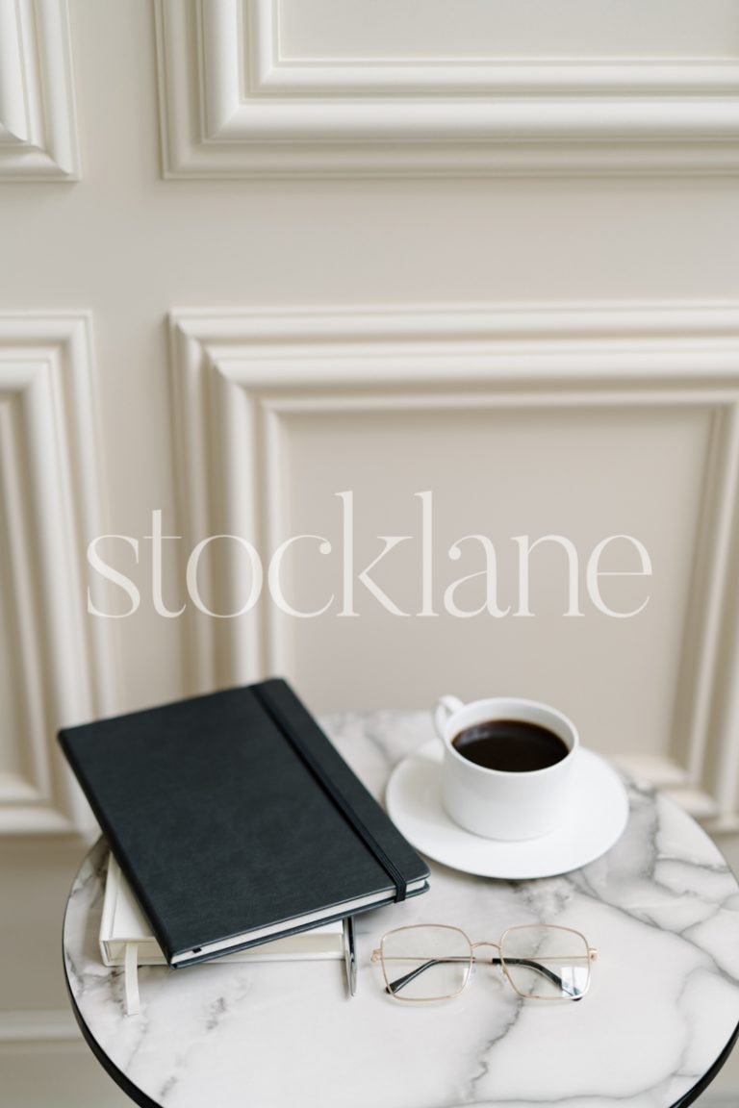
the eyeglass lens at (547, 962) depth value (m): 0.99
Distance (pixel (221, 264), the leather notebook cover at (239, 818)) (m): 0.37
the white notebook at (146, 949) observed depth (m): 0.97
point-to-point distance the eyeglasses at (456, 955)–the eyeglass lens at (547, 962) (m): 0.05
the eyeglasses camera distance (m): 0.99
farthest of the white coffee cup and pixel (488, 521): pixel (488, 521)
